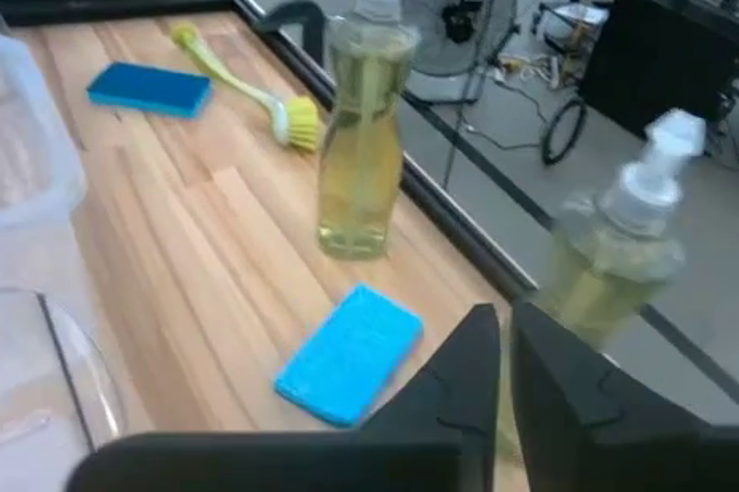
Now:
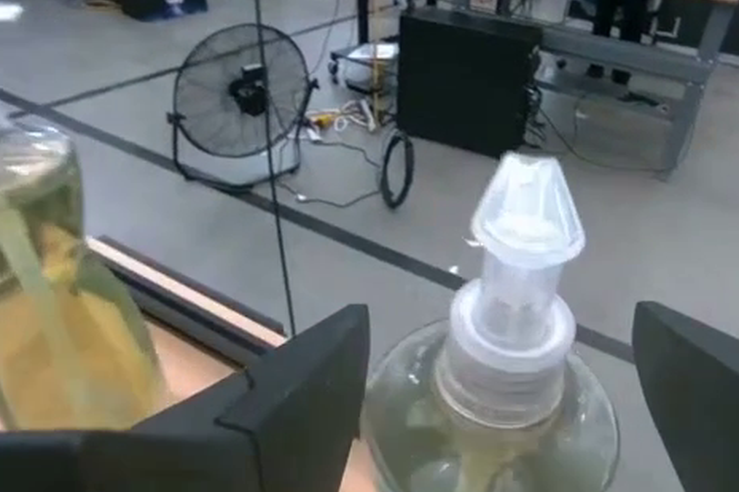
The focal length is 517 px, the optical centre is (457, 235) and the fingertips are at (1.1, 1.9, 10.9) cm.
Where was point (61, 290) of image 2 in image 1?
[378, 122]
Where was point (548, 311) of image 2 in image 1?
[668, 181]
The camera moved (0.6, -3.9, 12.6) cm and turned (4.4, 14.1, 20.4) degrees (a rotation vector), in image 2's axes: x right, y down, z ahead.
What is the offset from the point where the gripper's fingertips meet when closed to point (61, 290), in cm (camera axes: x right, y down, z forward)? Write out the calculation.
Match in image 1: (378, 122)
Lens distortion: small
Corrected for the turn = (378, 122) rotated by (-4.4, -14.1, -20.4) degrees = (213, 215)
Disparity in x = 213 - 61 = 152 px
Pixels from centre = 213 - 457 = -244 px
Depth = (focal length * move right - pixels from centre * move ahead) / disparity = (517 * 0.6 - (-244) * 12.6) / 152 = (310.2 - (-3074.4)) / 152 = 3384.6 / 152 = 22.3 cm
Right of the camera ~ -17.3 cm
Down from the camera ~ 2.4 cm
From the fingertips = (right, down, depth) - fingertips = (-17.3, 2.4, 22.3) - (1.1, 1.9, 10.9) = (-18.4, 0.5, 11.4) cm
Is that point where the fingertips would close? no
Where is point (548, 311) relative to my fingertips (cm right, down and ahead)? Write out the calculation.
Match in image 1: (668, 181)
Lens distortion: small
Corrected for the turn = (668, 181) rotated by (-4.4, -14.1, -20.4) degrees = (509, 179)
Disparity in y = 179 - 311 = -132 px
Pixels from centre = 179 - 235 = -56 px
Depth = (focal length * move down - pixels from centre * move ahead) / disparity = (517 * (-3.9) - (-56) * 12.6) / (-132) = (-2016.3 - (-705.6)) / (-132) = -1310.7 / (-132) = 9.9 cm
Right of the camera = (x - centre x) * depth / focal length = (548 - 457) * 9.9 / 517 = 1.7 cm
Down from the camera = (y - centre y) * depth / focal length = (311 - 235) * 9.9 / 517 = 1.5 cm
From the fingertips = (right, down, depth) - fingertips = (1.7, 1.5, 9.9) - (1.1, 1.9, 10.9) = (0.6, -0.4, -1.0) cm
Is that point where the fingertips would close? yes
